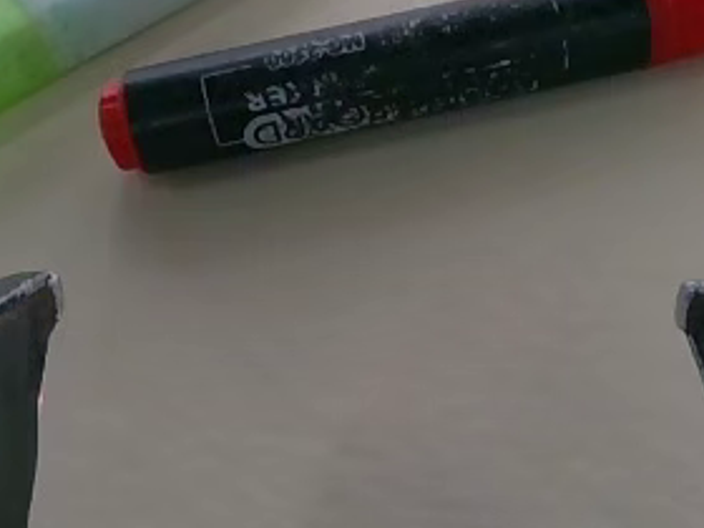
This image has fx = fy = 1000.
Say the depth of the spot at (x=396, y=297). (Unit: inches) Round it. Approximately 6 inches.
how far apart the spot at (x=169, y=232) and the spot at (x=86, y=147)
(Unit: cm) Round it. Estimated: 3 centimeters.
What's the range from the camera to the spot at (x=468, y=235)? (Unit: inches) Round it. Maybe 6 inches.
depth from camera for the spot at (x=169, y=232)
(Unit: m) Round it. Looks like 0.16 meters.
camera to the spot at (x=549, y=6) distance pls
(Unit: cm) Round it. It's roughly 16 centimeters from the lens.
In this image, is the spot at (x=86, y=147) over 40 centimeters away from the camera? No
